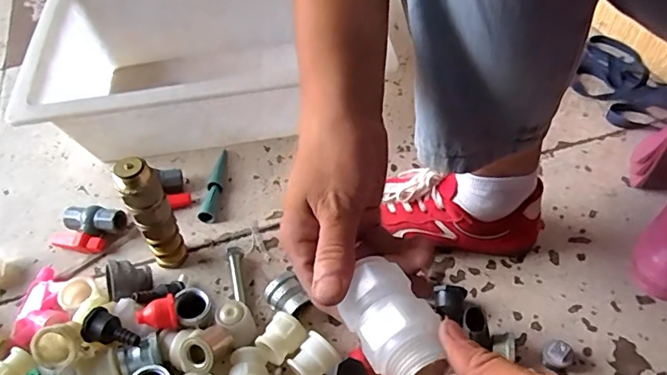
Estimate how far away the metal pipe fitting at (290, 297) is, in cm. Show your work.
Opposite edges: (271, 280), (298, 317)
Real span ≈ 4.7 cm
Apparent span = √((298 − 271)² + (317 − 280)²) = 46 px
Focal length ≈ 510 px
Depth = focal length × real span ÷ apparent span = 510 × 4.7 ÷ 46 = 52.1 cm
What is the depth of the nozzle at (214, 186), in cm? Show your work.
Opposite edges: (226, 150), (205, 223)
Real span ≈ 9.8 cm
Apparent span = √((226 − 205)² + (223 − 150)²) = 76 px
Depth = focal length × real span ÷ apparent span = 510 × 9.8 ÷ 76 = 65.8 cm
